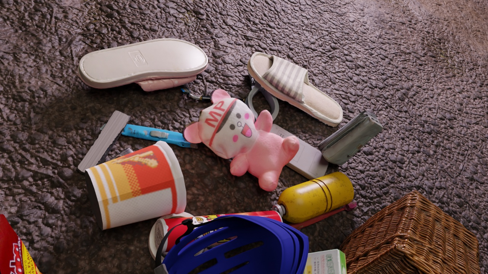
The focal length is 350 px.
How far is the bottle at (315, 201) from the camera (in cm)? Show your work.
Opposite edges: (278, 211), (352, 183)
Actual size parallel to the image plane ≈ 15.3 cm
Size in pixels = √((352 - 278)² + (211 - 183)²) = 79 px
Depth = focal length · actual size / size in pixels = 350 · 15.3 / 79 = 67.8 cm
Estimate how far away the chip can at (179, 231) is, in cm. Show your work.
Opposite edges: (148, 247), (277, 211)
Actual size parallel to the image plane ≈ 22.4 cm
Size in pixels = √((277 - 148)² + (247 - 211)²) = 134 px
Depth = focal length · actual size / size in pixels = 350 · 22.4 / 134 = 58.5 cm
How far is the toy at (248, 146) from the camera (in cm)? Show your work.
Opposite edges: (189, 124), (275, 188)
Actual size parallel to the image plane ≈ 21.1 cm
Size in pixels = √((275 - 189)² + (188 - 124)²) = 107 px
Depth = focal length · actual size / size in pixels = 350 · 21.1 / 107 = 69.0 cm
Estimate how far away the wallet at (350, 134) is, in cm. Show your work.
Opposite edges: (324, 159), (377, 119)
Actual size parallel to the image plane ≈ 14.0 cm
Size in pixels = √((377 - 324)² + (159 - 119)²) = 66 px
Depth = focal length · actual size / size in pixels = 350 · 14.0 / 66 = 74.2 cm
